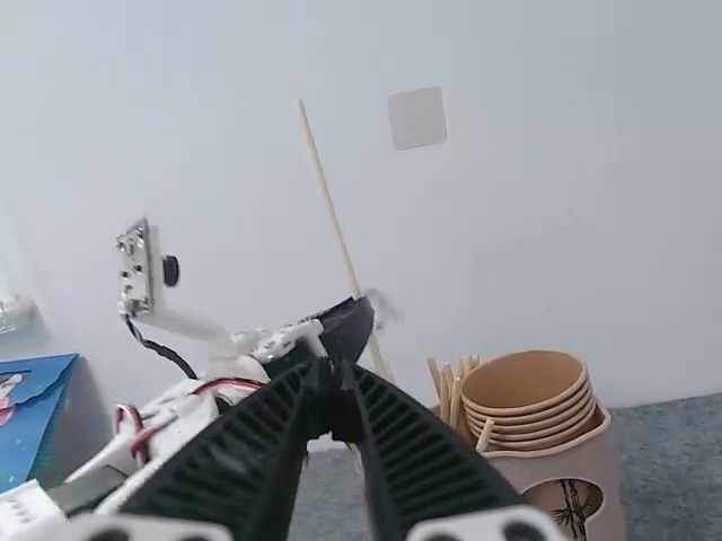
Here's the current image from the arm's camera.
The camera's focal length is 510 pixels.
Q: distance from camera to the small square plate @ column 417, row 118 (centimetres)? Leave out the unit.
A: 50.9
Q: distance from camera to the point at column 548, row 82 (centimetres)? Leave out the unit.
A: 48.6
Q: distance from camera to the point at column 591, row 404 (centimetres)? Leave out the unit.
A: 28.7
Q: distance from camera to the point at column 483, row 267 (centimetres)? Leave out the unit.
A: 55.0
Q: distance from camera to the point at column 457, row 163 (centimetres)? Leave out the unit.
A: 52.0
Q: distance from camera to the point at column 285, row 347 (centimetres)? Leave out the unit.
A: 24.0
